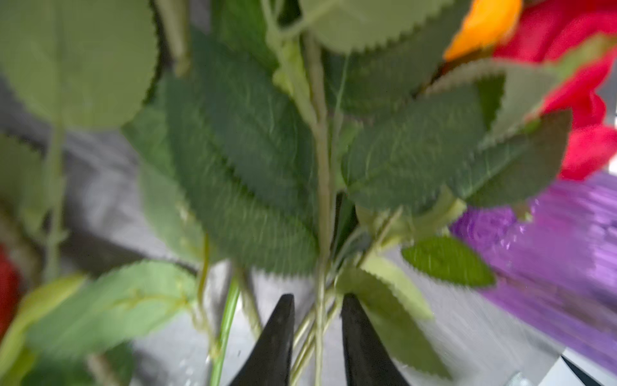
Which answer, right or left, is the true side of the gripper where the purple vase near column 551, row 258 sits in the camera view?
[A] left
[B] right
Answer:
[B]
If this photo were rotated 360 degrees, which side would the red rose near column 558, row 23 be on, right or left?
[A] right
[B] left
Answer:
[A]
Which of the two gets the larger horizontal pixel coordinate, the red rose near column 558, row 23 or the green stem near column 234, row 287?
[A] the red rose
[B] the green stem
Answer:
[A]
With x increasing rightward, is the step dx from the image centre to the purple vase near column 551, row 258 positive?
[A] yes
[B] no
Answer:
[A]
